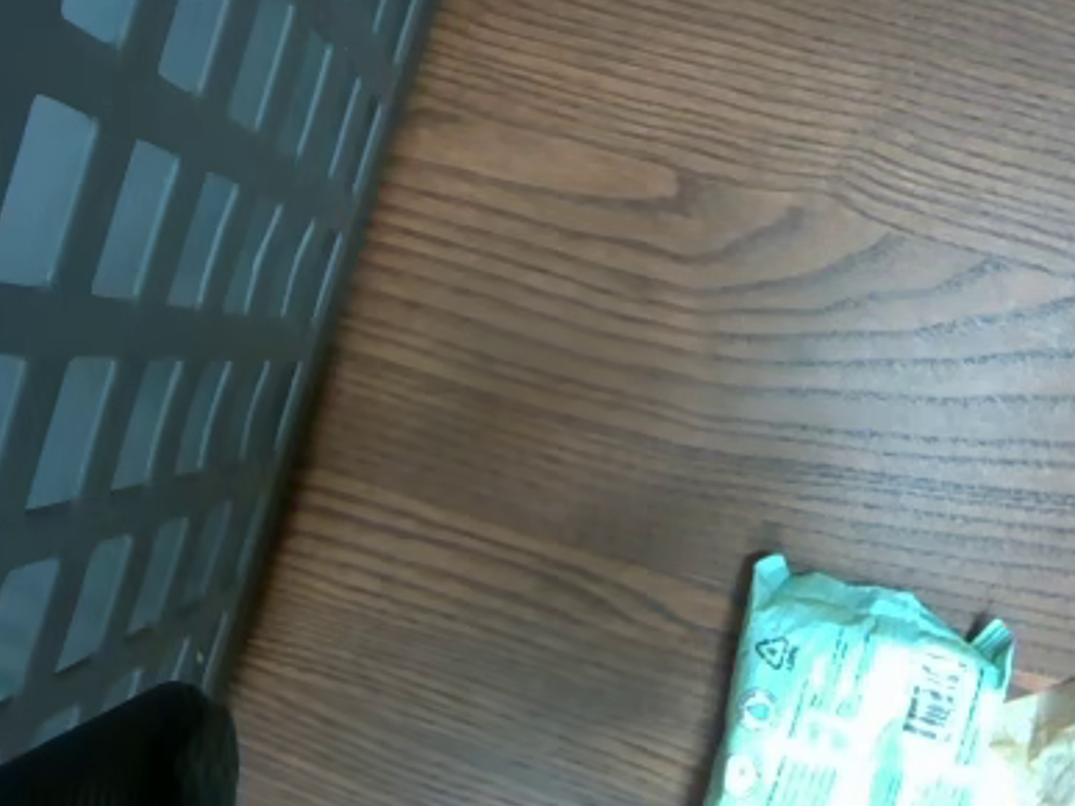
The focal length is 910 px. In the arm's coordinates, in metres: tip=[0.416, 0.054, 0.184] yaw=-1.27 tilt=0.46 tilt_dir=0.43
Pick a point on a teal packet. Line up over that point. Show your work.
Teal packet: at (865, 696)
Spot straight below the gripper: (685, 528)
Offset right in the image ≈ 0.052 m
Offset up in the image ≈ -0.045 m
Image right, in the arm's axes = (cos(yaw), sin(yaw)) = (cos(-1.27), sin(-1.27)) = (0.296, -0.955)
Image up, in the arm's axes = (-sin(yaw), cos(yaw)) = (0.955, 0.296)
Move = offset right × image right + offset up × image up = 0.052 × (0.296, -0.955) + (-0.045) × (0.955, 0.296) = (-0.028, -0.063) m
Target = tip + move = (0.416, 0.054) + (-0.028, -0.063) = (0.388, -0.009) m
Distance to move = √((-0.028)² + (-0.063)²) = 0.069 m
Already lined up (within 0.02 m)? 0.069 ≥ 0.02, so no
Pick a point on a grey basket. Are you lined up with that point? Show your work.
Grey basket: at (81, 98)
Spot straight below the gripper: (685, 528)
Offset right in the image ≈ -0.084 m
Offset up in the image ≈ 0.080 m
Image right, in the arm's axes = (cos(yaw), sin(yaw)) = (cos(-1.27), sin(-1.27)) = (0.296, -0.955)
Image up, in the arm's axes = (-sin(yaw), cos(yaw)) = (0.955, 0.296)
Move = offset right × image right + offset up × image up = -0.084 × (0.296, -0.955) + 0.080 × (0.955, 0.296) = (0.052, 0.104) m
Target = tip + move = (0.416, 0.054) + (0.052, 0.104) = (0.468, 0.158) m
Distance to move = √(0.052² + 0.104²) = 0.116 m
Lined up (within 0.02 m)? 0.116 ≥ 0.02, so no
